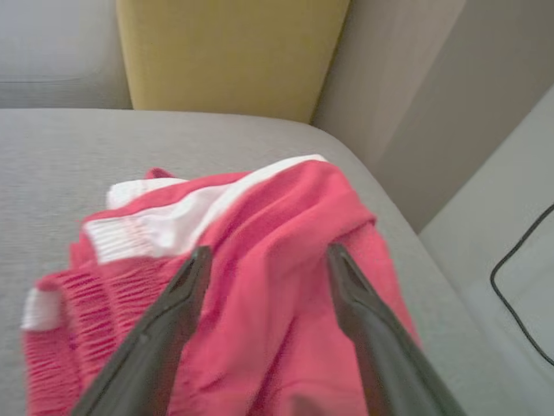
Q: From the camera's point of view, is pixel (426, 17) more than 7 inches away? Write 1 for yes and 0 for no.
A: 1
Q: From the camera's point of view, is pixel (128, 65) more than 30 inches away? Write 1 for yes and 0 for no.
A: 0
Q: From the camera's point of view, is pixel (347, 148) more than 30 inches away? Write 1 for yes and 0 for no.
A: 0
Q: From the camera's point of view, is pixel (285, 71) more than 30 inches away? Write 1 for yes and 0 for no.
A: 0
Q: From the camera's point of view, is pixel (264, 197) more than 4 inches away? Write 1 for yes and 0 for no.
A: 1
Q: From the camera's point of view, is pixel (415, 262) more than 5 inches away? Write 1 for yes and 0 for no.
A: 1
